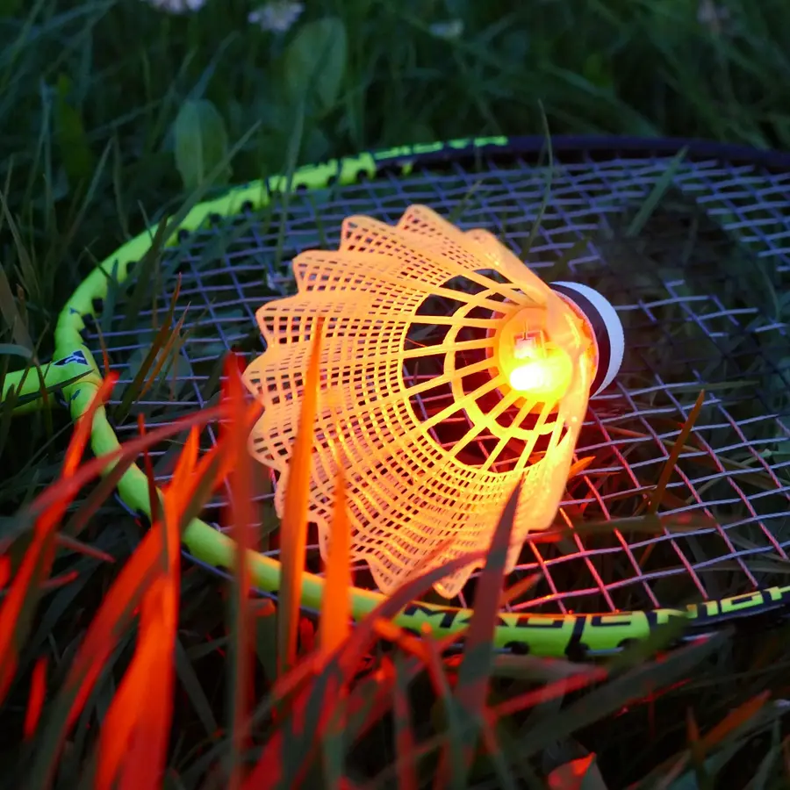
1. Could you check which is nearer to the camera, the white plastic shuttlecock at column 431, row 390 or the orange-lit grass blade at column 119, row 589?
the orange-lit grass blade
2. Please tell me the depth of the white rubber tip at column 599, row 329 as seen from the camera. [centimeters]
27 centimeters
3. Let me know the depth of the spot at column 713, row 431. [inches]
12 inches
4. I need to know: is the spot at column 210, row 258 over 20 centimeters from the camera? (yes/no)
yes
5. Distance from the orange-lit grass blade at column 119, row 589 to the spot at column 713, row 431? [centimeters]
13 centimeters
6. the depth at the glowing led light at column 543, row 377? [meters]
0.28 meters
